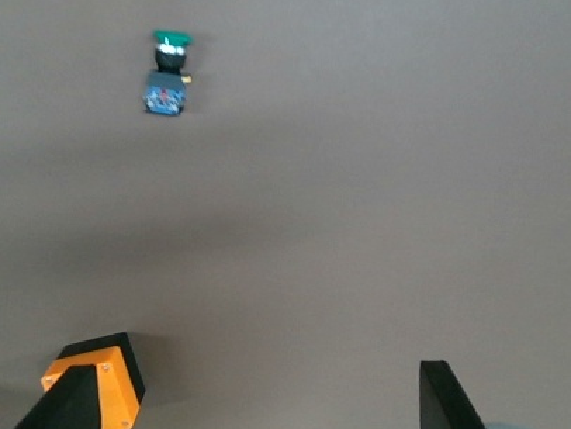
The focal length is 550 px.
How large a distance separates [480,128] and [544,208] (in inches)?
4.60

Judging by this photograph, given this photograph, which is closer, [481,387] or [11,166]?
[11,166]

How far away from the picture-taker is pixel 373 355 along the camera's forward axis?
628 millimetres

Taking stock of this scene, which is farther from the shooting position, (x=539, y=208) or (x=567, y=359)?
(x=567, y=359)

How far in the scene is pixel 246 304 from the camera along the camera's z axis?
608mm

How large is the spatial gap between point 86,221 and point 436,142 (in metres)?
0.376

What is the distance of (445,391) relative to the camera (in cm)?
13.1

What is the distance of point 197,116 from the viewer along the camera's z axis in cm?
54.9

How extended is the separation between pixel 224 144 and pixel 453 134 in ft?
0.779

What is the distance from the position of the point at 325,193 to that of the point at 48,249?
0.985ft

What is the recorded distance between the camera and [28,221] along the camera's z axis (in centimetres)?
57.7

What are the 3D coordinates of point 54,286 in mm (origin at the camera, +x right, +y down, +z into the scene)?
(-250, 77, 598)

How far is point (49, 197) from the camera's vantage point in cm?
57.0

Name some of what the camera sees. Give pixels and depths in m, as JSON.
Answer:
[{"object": "orange box", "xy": [120, 400], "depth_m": 0.568}]

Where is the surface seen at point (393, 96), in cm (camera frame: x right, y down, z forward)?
(11.0, -12.1, 54.5)

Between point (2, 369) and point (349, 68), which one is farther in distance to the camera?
point (2, 369)

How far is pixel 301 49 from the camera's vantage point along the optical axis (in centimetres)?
53.1

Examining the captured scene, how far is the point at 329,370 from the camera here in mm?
633
